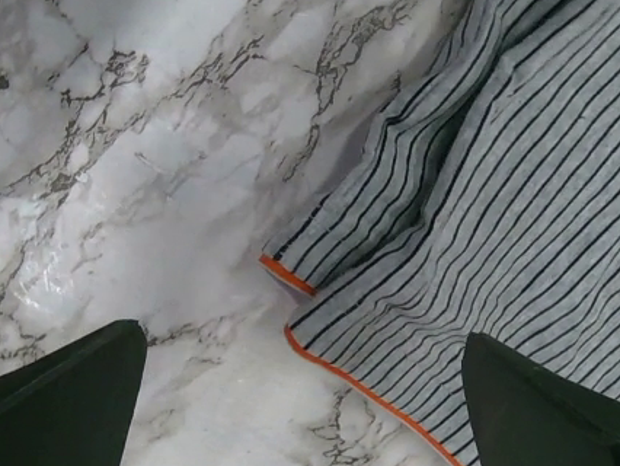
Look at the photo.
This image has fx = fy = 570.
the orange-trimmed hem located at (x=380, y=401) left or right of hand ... Right
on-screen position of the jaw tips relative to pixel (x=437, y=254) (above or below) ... Below
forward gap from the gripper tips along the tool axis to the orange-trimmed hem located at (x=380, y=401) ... 0.022 m
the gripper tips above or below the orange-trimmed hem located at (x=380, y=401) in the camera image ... Above
